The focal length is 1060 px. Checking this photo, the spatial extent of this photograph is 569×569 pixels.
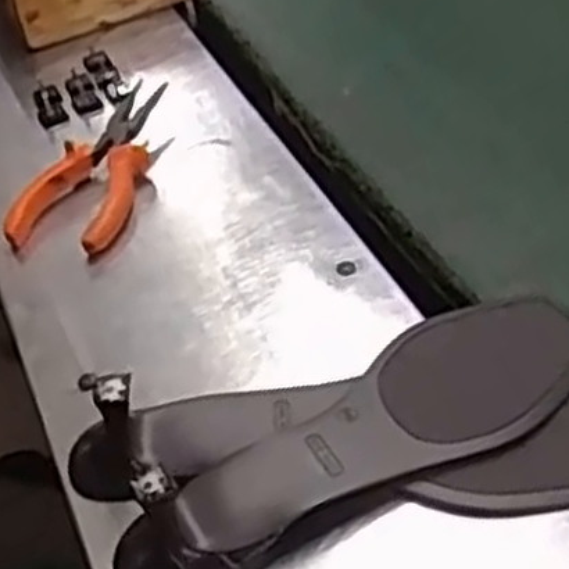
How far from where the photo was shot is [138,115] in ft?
2.304

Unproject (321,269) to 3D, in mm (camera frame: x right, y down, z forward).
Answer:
(20, -8, 582)

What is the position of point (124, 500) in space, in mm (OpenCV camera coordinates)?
(-73, 99, 484)

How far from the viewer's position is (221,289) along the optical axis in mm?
581

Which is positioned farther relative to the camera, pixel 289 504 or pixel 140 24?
pixel 140 24

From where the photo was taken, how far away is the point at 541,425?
477 millimetres

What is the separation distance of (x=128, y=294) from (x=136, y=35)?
0.318 meters

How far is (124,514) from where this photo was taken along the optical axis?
1.566ft

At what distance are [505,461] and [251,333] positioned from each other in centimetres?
14.9

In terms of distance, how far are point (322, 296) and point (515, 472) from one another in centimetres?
15.2

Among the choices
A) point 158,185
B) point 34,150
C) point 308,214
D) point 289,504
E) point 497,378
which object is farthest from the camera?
point 34,150

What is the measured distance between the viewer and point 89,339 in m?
0.566

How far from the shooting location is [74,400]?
0.532 m

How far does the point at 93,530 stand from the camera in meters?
0.477

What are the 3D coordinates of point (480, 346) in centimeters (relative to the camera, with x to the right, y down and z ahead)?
(9.4, 3.0, 51.4)

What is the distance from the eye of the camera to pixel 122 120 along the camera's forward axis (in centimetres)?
70.3

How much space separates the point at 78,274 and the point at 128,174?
7.8 cm

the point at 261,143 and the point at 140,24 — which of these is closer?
the point at 261,143

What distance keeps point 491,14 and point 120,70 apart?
29.1cm

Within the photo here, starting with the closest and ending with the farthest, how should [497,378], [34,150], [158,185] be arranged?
[497,378] → [158,185] → [34,150]

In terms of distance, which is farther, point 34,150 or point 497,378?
point 34,150

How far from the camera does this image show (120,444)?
0.483 meters

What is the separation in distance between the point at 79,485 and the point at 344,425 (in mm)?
127
